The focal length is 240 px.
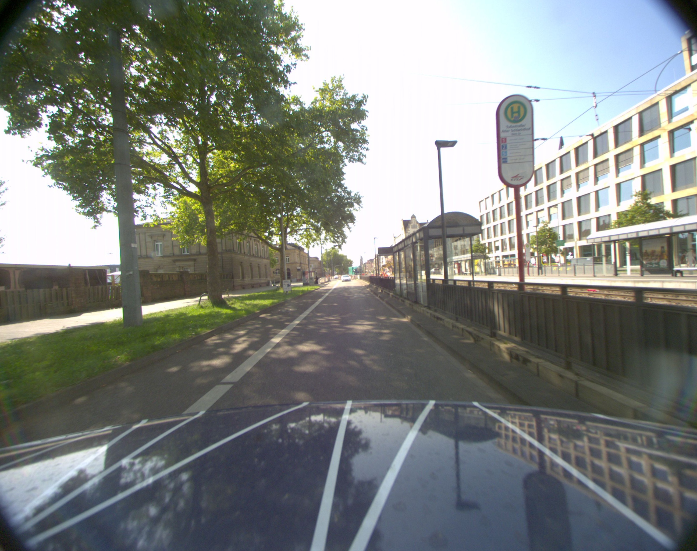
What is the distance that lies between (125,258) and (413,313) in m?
9.90

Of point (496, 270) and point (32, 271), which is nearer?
point (32, 271)

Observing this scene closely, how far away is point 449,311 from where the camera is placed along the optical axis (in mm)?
5866

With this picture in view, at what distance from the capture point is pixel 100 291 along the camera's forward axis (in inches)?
606

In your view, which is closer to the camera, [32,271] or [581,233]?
[32,271]

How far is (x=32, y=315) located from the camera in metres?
12.1

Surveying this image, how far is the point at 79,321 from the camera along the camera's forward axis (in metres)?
11.2

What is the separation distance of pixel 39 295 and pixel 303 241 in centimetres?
2578

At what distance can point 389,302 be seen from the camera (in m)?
12.5

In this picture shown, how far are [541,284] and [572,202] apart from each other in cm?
3250

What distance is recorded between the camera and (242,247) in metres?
36.6

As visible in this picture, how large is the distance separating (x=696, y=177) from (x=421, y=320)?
126ft

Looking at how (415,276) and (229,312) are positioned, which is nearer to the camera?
(415,276)

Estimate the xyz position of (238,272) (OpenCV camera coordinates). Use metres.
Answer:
(-15.77, -0.81, 34.78)

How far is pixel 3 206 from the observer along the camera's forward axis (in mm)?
20335

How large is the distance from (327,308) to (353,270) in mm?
59952

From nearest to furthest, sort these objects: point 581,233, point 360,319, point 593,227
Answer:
point 360,319 < point 593,227 < point 581,233

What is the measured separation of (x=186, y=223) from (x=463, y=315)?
986 inches

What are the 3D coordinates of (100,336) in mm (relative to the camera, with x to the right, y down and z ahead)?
(-7637, 1784, 7497)

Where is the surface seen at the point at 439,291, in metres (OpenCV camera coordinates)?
(2.35, 0.34, 6.43)

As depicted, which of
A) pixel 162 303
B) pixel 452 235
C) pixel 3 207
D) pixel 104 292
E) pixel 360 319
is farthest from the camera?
pixel 3 207

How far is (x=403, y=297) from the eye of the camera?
11.2 metres

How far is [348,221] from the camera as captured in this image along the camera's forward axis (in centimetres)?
2246
